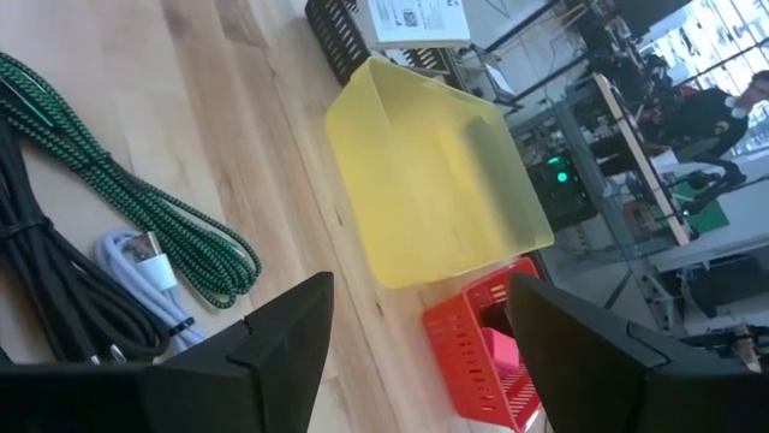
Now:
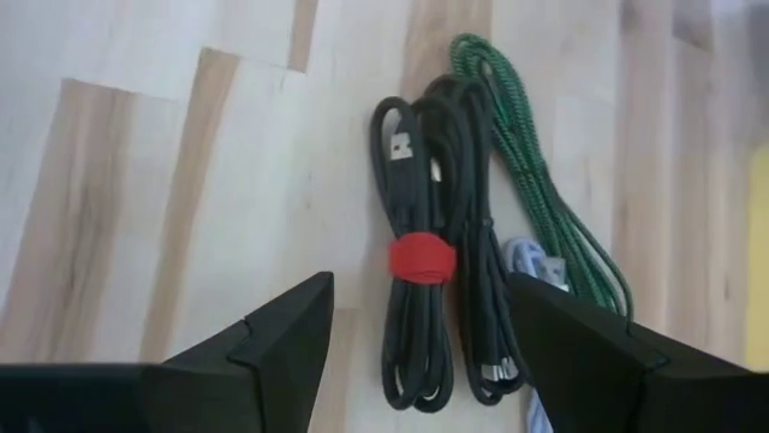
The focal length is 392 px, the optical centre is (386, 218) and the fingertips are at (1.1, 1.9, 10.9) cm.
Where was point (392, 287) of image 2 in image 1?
out of view
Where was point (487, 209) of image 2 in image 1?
[34, 210]
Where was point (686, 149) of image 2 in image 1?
[269, 122]
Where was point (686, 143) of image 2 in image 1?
[268, 117]
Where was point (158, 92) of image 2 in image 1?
out of view
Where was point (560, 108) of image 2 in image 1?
[123, 107]
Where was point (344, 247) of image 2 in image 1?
out of view
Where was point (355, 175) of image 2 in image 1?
out of view
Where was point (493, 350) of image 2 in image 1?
[84, 341]
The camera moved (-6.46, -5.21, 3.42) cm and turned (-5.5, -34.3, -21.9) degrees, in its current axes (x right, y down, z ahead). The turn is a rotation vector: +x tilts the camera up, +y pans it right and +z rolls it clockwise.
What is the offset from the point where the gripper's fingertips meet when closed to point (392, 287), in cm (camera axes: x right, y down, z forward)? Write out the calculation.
Same point in image 1: out of view, so can't triangulate
Depth by eye ≈ 15.9 cm
Right of the camera = (x − centre x) × depth ÷ focal length = (392 − 386) × 15.9 ÷ 392 = 0.2 cm
Down from the camera = (y − centre y) × depth ÷ focal length = (287 − 218) × 15.9 ÷ 392 = 2.8 cm
Offset = (right, down, depth) − fingertips = (0.2, 2.8, 15.9) − (1.1, 1.9, 10.9) = (-0.9, 0.9, 5.0) cm
Between the fingers? no
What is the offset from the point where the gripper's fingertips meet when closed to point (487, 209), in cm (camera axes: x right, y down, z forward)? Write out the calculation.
Same point in image 1: (34, 210)
Lens distortion: small
Corrected for the turn = (34, 210) rotated by (5.5, 34.3, 21.9) degrees = (353, 116)
Shift in x = 353 − 487 = -134 px
Pixels from centre = 353 − 386 = -33 px
Depth = (focal length × move right − pixels from centre × move ahead) ÷ shift = (392 × (-6.46) − (-33) × 3.42) ÷ (-134) = (-2532.32 − (-112.86)) ÷ (-134) = -2419.46 ÷ (-134) = 18.1 cm
Right of the camera = (x − centre x) × depth ÷ focal length = (487 − 386) × 18.1 ÷ 392 = 4.7 cm
Down from the camera = (y − centre y) × depth ÷ focal length = (209 − 218) × 18.1 ÷ 392 = -0.4 cm
Offset = (right, down, depth) − fingertips = (4.7, -0.4, 18.1) − (1.1, 1.9, 10.9) = (3.6, -2.3, 7.2) cm
Between the fingers? no
